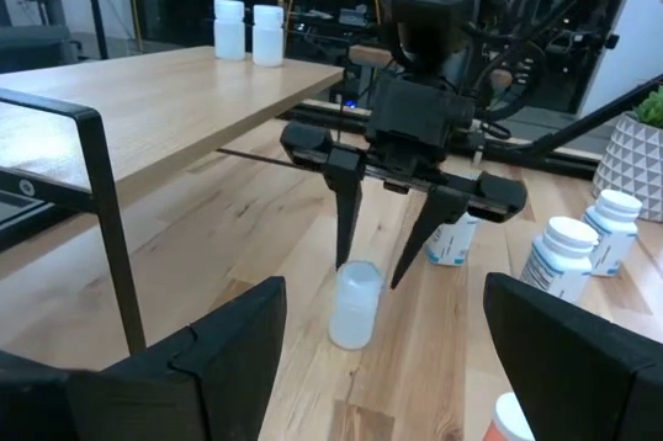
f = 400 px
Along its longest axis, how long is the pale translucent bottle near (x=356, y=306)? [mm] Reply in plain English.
I'd put the pale translucent bottle near (x=356, y=306) at 69mm.
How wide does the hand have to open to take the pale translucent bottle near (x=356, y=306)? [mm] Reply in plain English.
It's about 32mm across.
